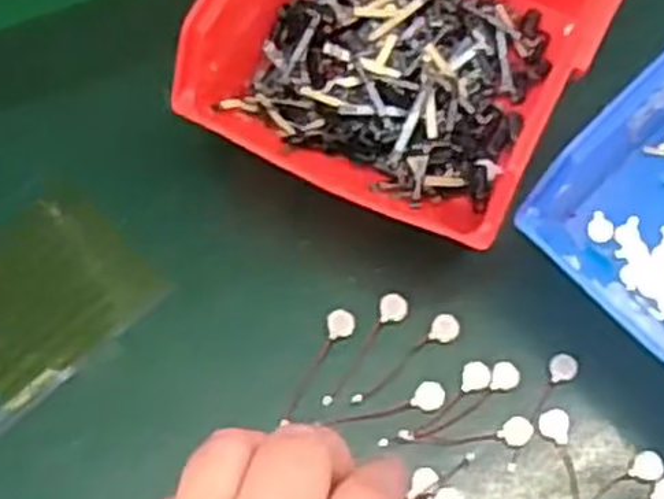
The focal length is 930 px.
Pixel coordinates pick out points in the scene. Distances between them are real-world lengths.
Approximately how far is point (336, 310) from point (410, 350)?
3.0cm

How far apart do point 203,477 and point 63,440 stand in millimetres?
79

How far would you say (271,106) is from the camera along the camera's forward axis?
0.36m

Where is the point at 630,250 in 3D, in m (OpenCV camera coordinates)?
(0.112, 0.000, 0.339)

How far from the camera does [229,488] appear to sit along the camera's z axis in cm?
25.3

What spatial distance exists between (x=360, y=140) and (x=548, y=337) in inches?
3.93

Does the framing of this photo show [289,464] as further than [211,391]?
No

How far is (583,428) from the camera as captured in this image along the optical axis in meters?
0.31

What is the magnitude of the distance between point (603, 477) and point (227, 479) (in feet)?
0.43

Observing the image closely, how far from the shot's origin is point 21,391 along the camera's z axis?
1.071 feet

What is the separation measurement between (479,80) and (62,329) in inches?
7.10

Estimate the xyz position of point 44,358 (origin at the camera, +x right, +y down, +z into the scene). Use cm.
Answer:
(-10.0, 3.9, 33.2)

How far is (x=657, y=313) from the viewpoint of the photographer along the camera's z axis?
0.33 metres

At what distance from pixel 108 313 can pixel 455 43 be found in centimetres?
16.5

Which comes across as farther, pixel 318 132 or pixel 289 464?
pixel 318 132

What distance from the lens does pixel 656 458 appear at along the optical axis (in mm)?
306

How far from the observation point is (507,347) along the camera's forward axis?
326 millimetres

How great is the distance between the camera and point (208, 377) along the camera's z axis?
32.5 cm

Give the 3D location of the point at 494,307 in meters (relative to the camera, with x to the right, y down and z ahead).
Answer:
(0.059, 0.021, 0.331)

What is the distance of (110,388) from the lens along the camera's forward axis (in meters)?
0.32
